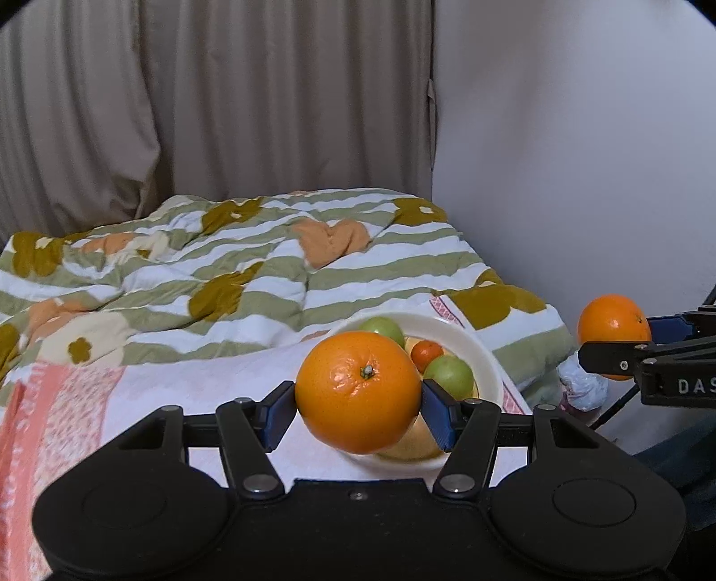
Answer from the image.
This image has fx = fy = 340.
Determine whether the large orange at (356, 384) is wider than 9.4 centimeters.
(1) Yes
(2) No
2
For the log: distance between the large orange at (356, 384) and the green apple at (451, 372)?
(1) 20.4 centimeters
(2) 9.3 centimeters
1
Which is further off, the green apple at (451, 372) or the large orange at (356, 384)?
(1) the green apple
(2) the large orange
1
